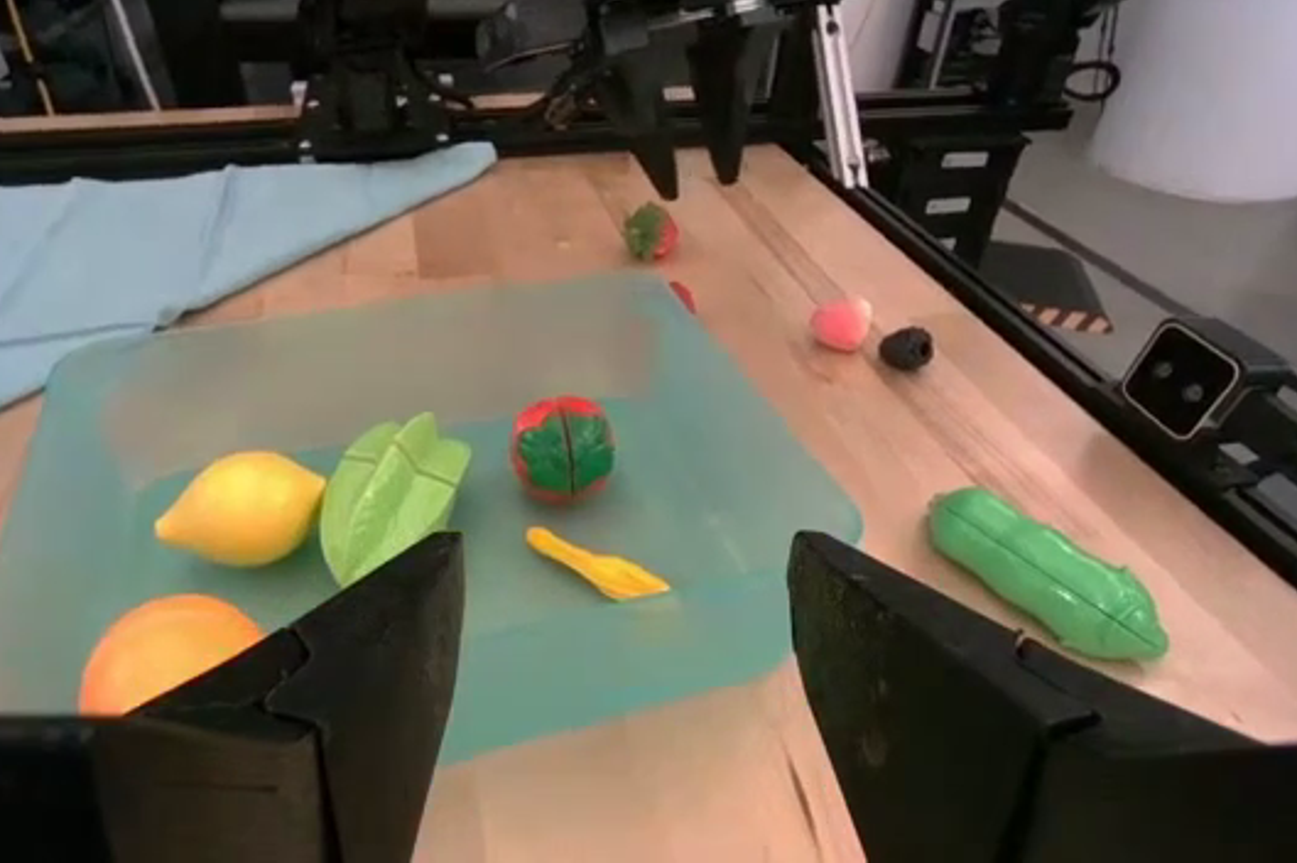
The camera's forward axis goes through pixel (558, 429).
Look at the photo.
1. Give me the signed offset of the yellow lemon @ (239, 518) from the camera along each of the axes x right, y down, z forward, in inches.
(-4.6, 1.3, 11.3)
